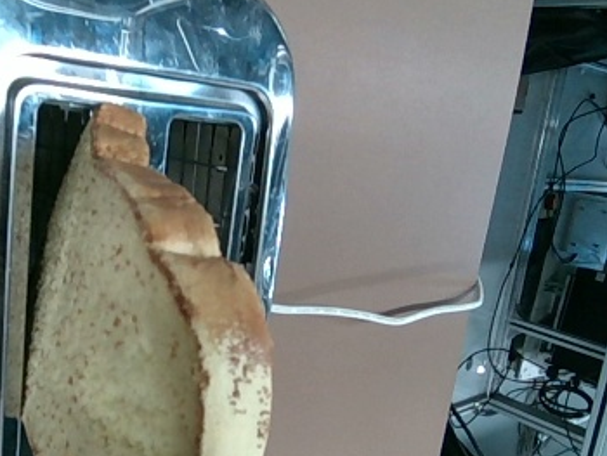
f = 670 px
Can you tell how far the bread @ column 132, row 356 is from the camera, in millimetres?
approx. 162 millimetres

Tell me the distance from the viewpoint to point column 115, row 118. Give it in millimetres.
approx. 216 millimetres

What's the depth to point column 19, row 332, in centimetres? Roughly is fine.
approx. 22 centimetres

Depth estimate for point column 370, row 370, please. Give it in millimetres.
approx. 677 millimetres

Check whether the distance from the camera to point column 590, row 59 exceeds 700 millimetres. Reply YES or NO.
YES

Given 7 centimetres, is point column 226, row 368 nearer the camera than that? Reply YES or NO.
NO

